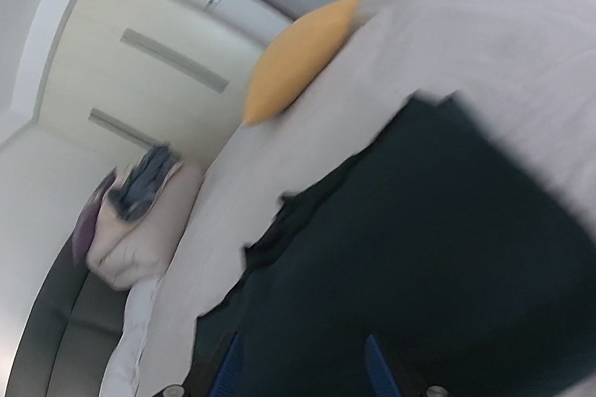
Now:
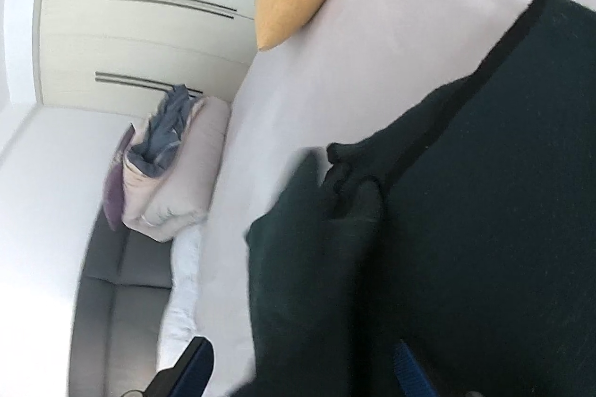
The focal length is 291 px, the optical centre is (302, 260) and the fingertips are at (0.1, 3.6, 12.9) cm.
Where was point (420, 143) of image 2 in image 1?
[330, 191]
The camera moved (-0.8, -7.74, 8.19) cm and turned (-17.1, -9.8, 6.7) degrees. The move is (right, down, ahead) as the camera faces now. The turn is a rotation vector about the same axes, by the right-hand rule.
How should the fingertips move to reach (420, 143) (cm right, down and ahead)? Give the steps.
Same point in image 1: (330, 191)
Lens distortion: too large to triangulate
Depth ≈ 14.2 cm
Right of the camera ≈ 6.5 cm
Down from the camera ≈ -6.5 cm
From the fingertips = (right, down, depth) - fingertips = (6.5, -6.5, 14.2) - (0.1, 3.6, 12.9) = (6.4, -10.1, 1.3) cm
Is that point where the fingertips would close? no
